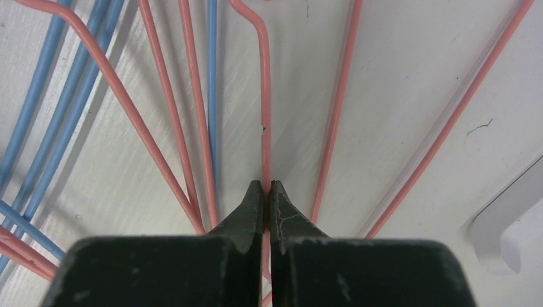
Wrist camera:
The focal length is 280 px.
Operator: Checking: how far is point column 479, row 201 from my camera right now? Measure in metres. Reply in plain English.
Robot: The distance between the lens and point column 479, row 201 is 0.19 metres.
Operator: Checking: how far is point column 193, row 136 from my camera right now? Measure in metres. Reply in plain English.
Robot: The distance between the lens and point column 193, row 136 is 0.14 metres.
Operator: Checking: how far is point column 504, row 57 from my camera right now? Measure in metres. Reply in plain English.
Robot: The distance between the lens and point column 504, row 57 is 0.15 metres.
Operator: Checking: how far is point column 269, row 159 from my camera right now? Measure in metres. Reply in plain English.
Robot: The distance between the lens and point column 269, row 159 is 0.15 metres.
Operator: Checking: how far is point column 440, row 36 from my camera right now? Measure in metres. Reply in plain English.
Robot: The distance between the lens and point column 440, row 36 is 0.14 metres.
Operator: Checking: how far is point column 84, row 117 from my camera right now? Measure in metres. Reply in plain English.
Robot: The distance between the lens and point column 84, row 117 is 0.13 metres.
